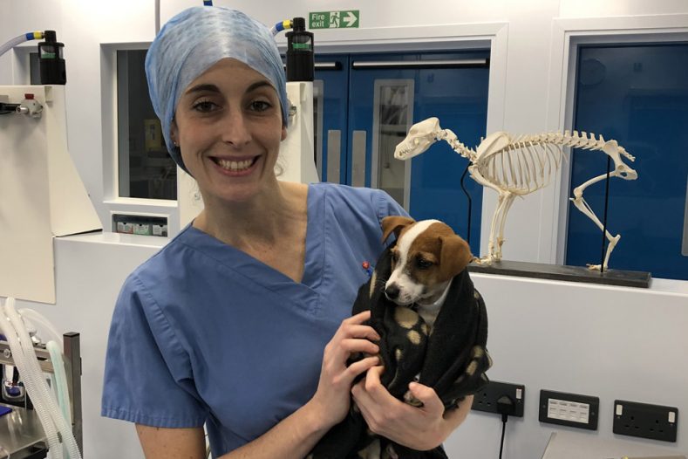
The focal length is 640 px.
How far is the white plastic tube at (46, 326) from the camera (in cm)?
174.9
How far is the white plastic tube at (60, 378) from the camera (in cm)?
164.4
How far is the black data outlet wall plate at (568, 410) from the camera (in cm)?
155.2
